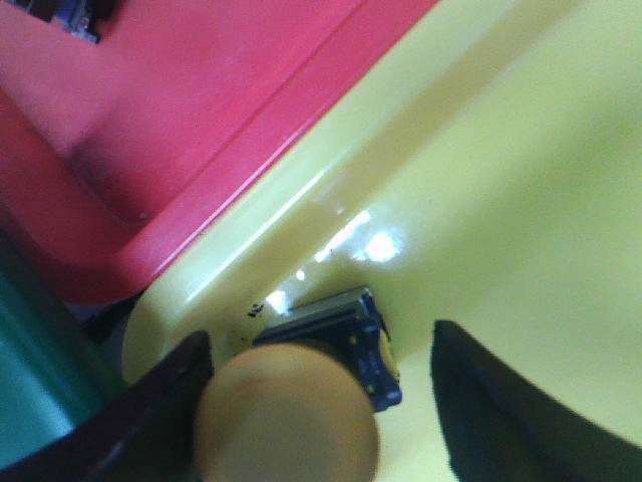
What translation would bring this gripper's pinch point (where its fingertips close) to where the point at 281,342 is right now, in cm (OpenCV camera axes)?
(-1.3, 0.0, 2.5)

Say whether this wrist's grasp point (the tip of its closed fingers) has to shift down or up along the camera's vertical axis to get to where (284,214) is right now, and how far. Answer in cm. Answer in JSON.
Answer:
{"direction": "up", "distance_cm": 3.6}

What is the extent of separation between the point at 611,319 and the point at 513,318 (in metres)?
0.029

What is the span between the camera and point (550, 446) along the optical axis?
6.6cm

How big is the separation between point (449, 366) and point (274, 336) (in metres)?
0.061

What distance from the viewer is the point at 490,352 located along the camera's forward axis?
0.317 ft

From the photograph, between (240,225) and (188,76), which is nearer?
(240,225)

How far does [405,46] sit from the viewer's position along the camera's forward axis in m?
0.134

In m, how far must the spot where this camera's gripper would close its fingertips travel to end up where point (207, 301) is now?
0.053

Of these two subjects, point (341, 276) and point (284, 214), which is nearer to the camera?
point (284, 214)

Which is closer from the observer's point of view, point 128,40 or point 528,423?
point 528,423

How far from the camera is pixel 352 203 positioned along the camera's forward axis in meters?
0.164

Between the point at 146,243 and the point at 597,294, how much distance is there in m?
0.141

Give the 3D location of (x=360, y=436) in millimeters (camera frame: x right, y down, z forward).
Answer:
(8, 39, 93)

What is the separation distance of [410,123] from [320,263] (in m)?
0.058

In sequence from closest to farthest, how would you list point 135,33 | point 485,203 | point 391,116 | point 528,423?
point 528,423 < point 391,116 < point 485,203 < point 135,33

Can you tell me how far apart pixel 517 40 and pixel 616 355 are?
0.334 ft

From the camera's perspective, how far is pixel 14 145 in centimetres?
17.7

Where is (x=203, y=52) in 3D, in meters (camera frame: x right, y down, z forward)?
(-0.042, -0.064, 0.179)

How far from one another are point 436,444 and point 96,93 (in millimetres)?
175

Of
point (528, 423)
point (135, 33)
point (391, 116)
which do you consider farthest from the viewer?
point (135, 33)

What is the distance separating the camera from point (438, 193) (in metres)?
0.164

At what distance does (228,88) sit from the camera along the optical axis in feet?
0.573

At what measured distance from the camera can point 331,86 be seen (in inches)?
5.46

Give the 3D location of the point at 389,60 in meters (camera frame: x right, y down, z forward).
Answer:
(0.020, -0.046, 0.135)

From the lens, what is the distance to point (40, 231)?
15.8 cm

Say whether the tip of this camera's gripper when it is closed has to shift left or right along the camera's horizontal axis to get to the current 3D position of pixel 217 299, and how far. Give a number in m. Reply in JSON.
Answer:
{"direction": "left", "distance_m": 0.035}
